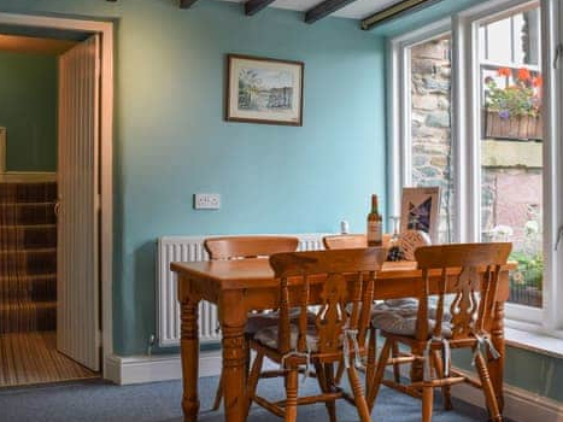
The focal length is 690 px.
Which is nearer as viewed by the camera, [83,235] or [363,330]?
[363,330]

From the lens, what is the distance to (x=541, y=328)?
3.58 meters

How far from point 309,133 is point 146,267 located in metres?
1.39

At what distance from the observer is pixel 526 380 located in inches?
132

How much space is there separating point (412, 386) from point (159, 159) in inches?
81.0

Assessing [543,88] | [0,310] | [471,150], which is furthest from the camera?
[0,310]

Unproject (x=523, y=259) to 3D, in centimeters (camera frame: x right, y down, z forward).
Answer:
(132, 27, 379)

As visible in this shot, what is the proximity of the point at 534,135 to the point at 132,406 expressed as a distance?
101 inches

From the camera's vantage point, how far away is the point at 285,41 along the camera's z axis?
450 centimetres

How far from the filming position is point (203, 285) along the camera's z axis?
9.74 feet

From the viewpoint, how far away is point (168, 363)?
13.6 feet

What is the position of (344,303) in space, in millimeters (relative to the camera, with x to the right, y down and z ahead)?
(249, 366, 2756)

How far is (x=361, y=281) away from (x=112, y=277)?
1942 millimetres

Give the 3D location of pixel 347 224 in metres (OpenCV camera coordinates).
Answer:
(0.44, 0.09, 4.62)

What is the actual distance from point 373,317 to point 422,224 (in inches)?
21.8

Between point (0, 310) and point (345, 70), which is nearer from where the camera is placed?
point (345, 70)

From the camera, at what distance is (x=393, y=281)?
3.04 m

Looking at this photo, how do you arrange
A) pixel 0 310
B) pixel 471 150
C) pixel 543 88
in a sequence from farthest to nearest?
pixel 0 310 > pixel 471 150 > pixel 543 88

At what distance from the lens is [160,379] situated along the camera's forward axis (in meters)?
4.12

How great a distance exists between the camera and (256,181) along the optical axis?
14.6 ft

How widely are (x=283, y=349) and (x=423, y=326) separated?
649mm

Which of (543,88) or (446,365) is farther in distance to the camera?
(543,88)

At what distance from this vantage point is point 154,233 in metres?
4.17
